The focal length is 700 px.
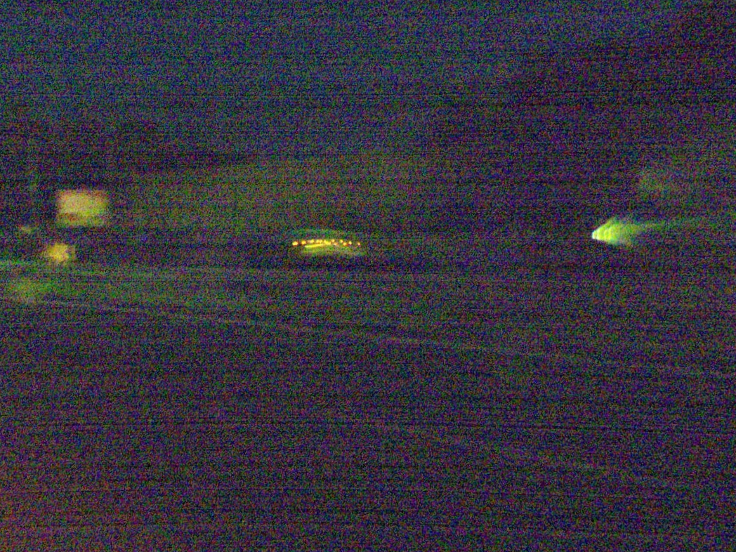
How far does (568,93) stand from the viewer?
115ft

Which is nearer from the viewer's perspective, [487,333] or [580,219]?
[487,333]

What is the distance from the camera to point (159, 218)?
5327 cm

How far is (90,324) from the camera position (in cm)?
1179

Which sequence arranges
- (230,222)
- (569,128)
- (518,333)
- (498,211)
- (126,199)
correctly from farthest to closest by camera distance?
(126,199), (230,222), (498,211), (569,128), (518,333)

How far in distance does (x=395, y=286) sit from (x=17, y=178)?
206 feet

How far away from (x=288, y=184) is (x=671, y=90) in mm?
22213

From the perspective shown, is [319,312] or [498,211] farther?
[498,211]

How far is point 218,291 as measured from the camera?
15.0 meters

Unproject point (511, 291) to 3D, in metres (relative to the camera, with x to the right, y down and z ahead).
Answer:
(2.14, 0.22, 11.21)

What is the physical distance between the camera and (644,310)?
10.3 meters

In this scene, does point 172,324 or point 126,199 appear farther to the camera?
point 126,199

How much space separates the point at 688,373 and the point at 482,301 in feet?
12.6

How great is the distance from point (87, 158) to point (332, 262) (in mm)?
52676

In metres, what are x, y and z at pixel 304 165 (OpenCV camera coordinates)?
(-4.11, -6.93, 44.70)

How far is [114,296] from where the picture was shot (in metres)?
15.9

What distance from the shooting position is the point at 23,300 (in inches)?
678

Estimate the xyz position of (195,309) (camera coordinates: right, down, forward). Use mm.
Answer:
(-3581, 676, 14244)

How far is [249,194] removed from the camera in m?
47.5

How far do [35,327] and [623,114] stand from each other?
88.5ft

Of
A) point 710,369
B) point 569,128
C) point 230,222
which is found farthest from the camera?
point 230,222

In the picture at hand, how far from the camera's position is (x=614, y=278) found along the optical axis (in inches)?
427

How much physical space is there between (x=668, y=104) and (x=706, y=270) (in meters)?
23.2
